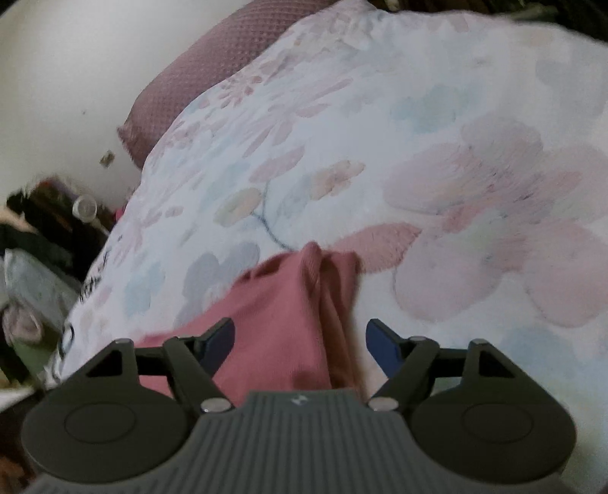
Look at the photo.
**What's the camera depth reading for the spot at (338, 110)? No need to be exact. Don't use digits.**
Forty-seven centimetres.

**For this image, determine the depth of the spot at (497, 295). No need to be exact. Don't use digits.**
Sixteen centimetres.

**Depth of the spot at (345, 278) from the viewer? No need to be exact. Don't use digits.**
Twenty-four centimetres.

**Distance, the spot at (259, 26) to the spot at (79, 202)? No need to be exact. Don't use digits.**
Two hundred eighteen centimetres.

**Estimate the distance from the camera to the spot at (259, 26). No need to be exact. Don't use digits.**
One hundred twenty-six centimetres.

**Compute the norm of the vector from the spot at (345, 278) to the spot at (473, 111). No need to be exact. Don't use digits.**
Twenty-five centimetres.

**Depth to the spot at (120, 434), please. No need to be exact. Don't use digits.**
Four centimetres.

**What's the depth to the spot at (79, 202)? No need to be exact. Don't use digits.**
Two hundred five centimetres.

